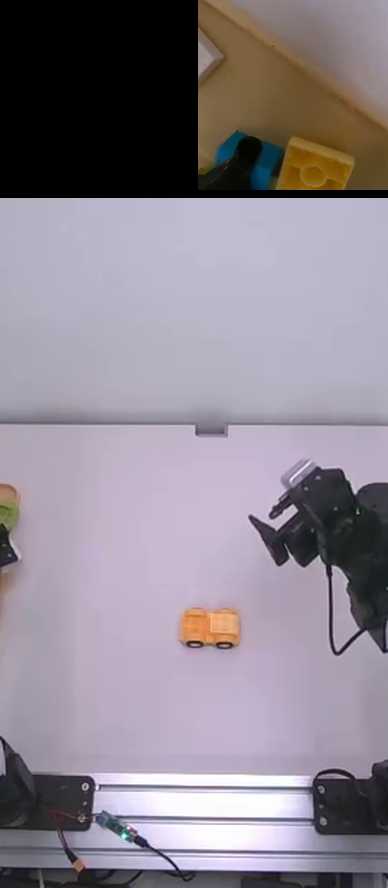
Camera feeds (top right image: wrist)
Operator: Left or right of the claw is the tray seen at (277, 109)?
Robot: left
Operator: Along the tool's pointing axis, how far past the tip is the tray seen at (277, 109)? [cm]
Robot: 3.0
